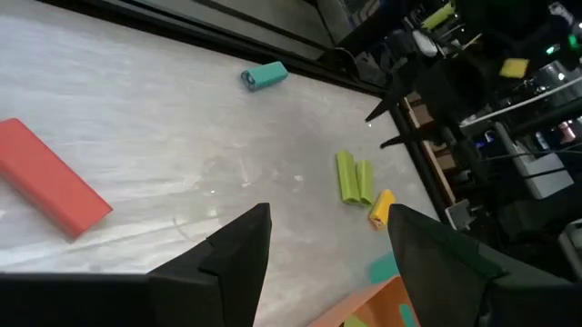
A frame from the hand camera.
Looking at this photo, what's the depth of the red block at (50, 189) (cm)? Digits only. 17.0
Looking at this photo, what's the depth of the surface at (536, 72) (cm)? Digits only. 28.7
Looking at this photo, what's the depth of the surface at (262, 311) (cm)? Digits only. 24.5
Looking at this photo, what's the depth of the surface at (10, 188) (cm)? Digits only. 16.9
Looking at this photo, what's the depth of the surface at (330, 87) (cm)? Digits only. 50.9
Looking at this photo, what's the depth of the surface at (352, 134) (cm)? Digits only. 49.0
